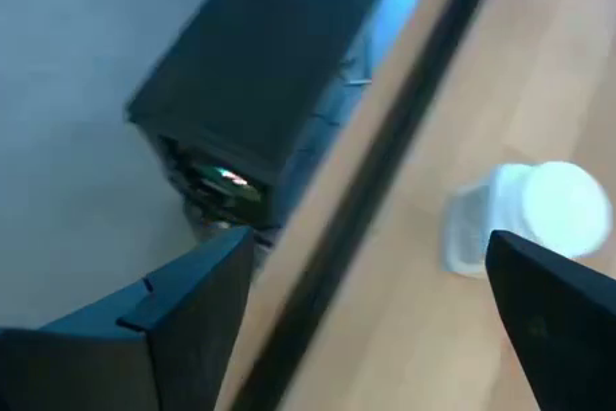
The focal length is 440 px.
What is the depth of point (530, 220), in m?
0.170
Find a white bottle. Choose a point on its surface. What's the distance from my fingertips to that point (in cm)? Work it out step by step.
Where the fingertips would meet: pixel (372, 249), depth ≈ 11.0 cm
White bottle: pixel (541, 202), depth ≈ 17.1 cm
Ahead = object depth - fingertip depth = 17.1 - 11.0 = 6.1 cm
Right of the fingertips ≈ 7.3 cm
Down from the fingertips ≈ -0.8 cm
Total distance = √(ahead² + right² + down²) = √(6.1² + 7.3² + (-0.8)²) = 9.5 cm
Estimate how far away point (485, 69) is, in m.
0.286
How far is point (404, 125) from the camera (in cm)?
25.0
